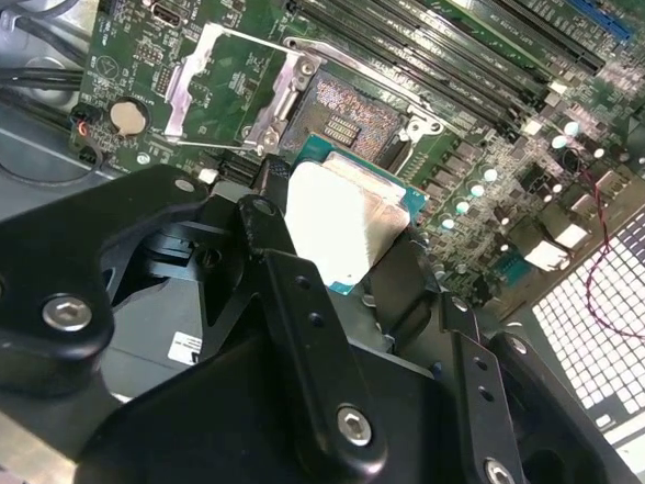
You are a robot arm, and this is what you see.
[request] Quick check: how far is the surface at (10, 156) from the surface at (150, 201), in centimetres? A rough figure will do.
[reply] 21 centimetres
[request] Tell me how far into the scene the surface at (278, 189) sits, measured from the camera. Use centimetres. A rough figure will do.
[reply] 13 centimetres
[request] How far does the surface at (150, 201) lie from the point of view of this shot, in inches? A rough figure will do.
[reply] 4 inches
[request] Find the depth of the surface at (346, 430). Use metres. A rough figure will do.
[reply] 0.06 metres
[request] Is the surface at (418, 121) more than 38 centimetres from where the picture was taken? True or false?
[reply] false
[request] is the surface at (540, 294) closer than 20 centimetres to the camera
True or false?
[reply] false
